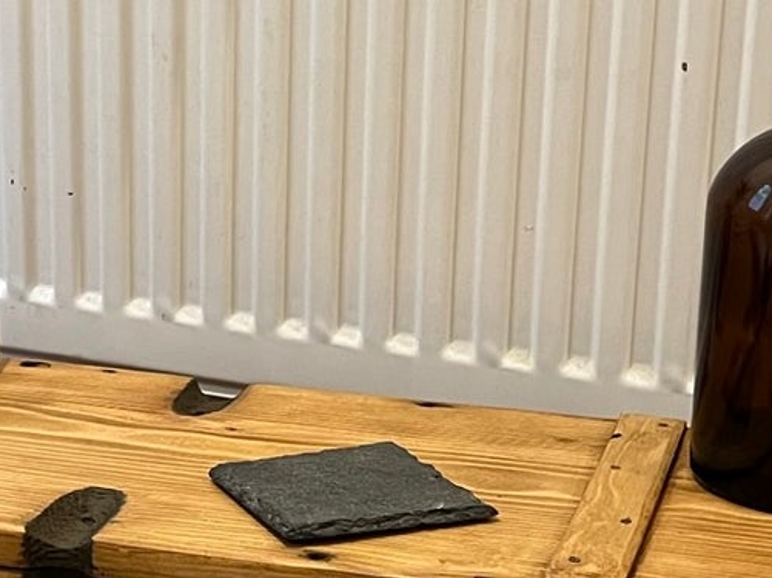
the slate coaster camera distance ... 134 cm
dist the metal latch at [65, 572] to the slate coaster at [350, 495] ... 13 cm
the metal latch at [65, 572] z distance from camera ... 132 cm
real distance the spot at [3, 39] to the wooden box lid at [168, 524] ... 41 cm
